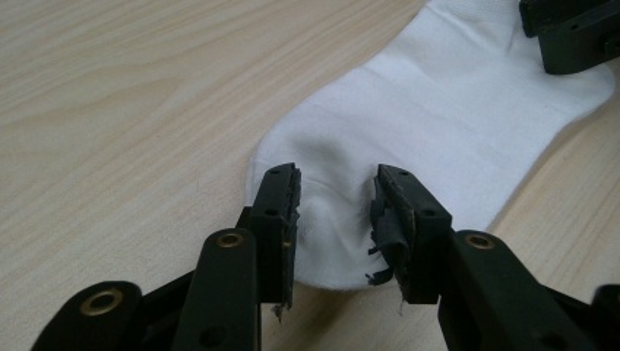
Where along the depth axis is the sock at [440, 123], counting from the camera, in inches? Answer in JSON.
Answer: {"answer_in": 5.0}
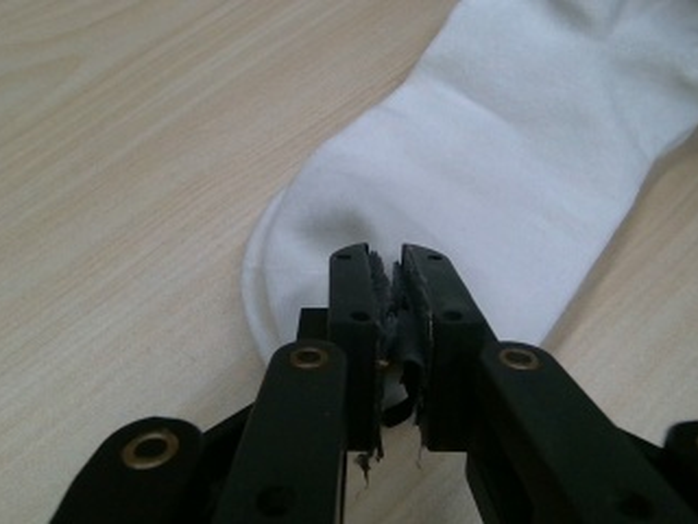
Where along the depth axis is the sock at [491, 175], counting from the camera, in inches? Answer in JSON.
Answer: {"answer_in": 5.3}
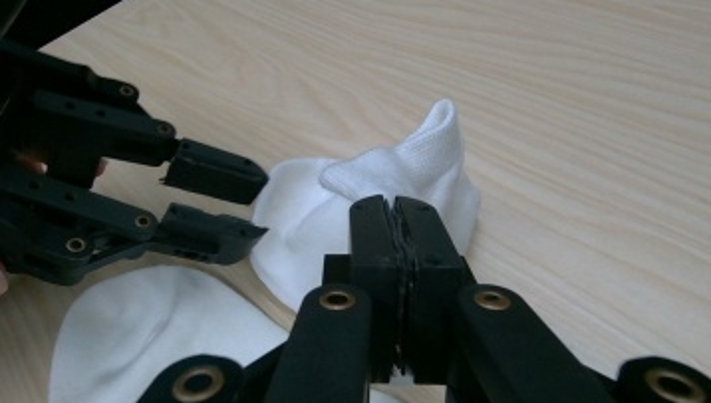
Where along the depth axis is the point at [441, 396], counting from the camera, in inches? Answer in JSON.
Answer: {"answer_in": 6.2}
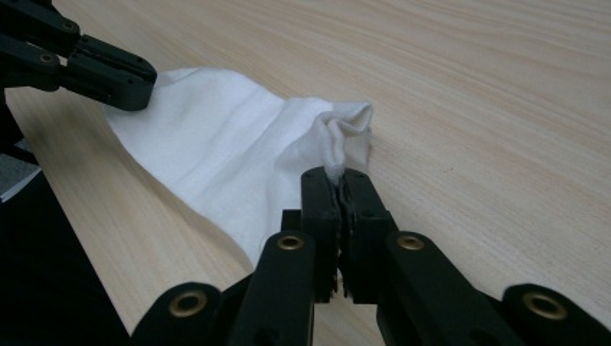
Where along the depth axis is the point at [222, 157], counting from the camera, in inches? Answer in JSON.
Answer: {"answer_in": 7.1}
